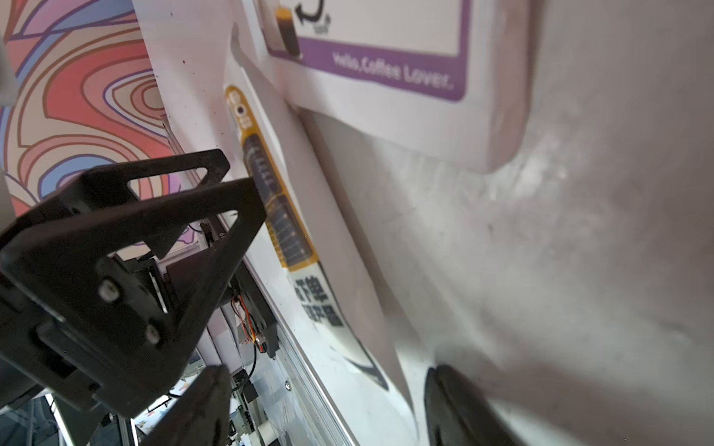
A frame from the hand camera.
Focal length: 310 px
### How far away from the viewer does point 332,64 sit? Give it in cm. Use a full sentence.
Point 332,64 is at a depth of 8.0 cm.

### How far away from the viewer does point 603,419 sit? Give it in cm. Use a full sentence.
Point 603,419 is at a depth of 6.7 cm.

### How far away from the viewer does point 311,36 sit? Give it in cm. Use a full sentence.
Point 311,36 is at a depth of 8.1 cm.

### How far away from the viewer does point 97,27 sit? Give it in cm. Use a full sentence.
Point 97,27 is at a depth of 38.1 cm.

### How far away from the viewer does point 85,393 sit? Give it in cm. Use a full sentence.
Point 85,393 is at a depth of 11.2 cm.

